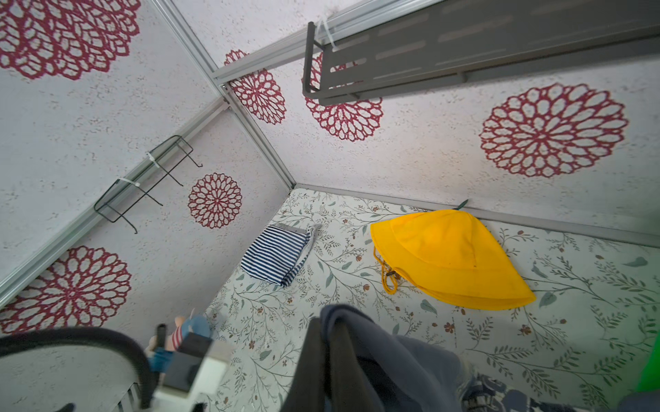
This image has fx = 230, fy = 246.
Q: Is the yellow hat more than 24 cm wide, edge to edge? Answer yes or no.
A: No
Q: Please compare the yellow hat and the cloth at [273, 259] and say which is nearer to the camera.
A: The yellow hat
